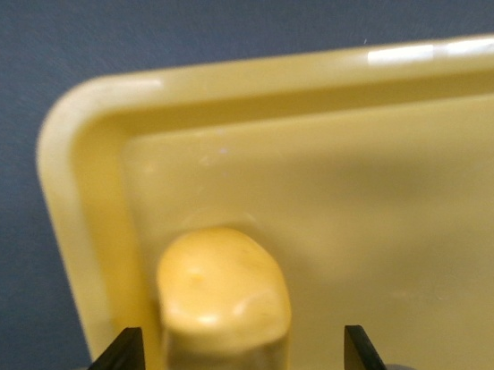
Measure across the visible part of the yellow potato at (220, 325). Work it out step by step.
True size ≈ 5.7 cm
Edge pixels: (163, 331), (291, 318)
Size in pixels = √((291 − 163)² + (331 − 318)²) = 129 px
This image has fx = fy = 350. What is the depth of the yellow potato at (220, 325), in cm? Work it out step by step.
Distance from the camera = focal length × true size ÷ size in pixels = 350 × 5.7 ÷ 129 = 15.5 cm
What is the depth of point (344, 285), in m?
0.202
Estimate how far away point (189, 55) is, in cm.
16.8
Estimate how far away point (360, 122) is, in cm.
18.1
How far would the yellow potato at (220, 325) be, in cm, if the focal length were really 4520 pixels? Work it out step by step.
Distance from the camera = focal length × true size ÷ size in pixels = 4520 × 5.7 ÷ 129 = 199.7 cm
